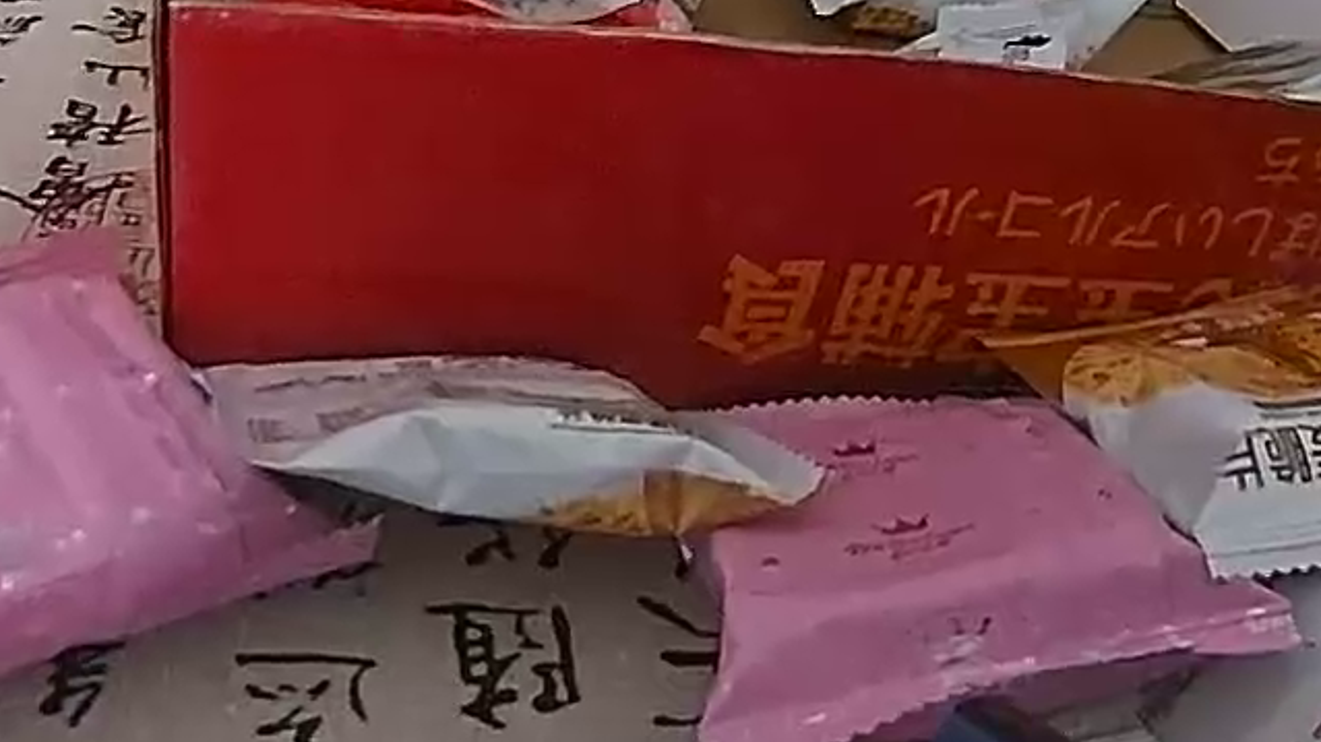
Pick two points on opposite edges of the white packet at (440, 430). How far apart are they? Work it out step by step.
True size ≈ 8.5 cm
Edges: (212, 401), (819, 480)
Apparent size = √((819 − 212)² + (480 − 401)²) = 612 px
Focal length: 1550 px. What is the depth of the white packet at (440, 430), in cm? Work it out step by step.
Distance = focal length × true size / apparent size = 1550 × 8.5 / 612 = 21.5 cm
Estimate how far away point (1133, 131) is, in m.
0.23
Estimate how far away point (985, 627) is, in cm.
17.6
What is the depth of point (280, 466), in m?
0.20
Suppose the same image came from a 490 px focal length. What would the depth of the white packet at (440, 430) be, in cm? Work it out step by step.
Distance = focal length × true size / apparent size = 490 × 8.5 / 612 = 6.8 cm
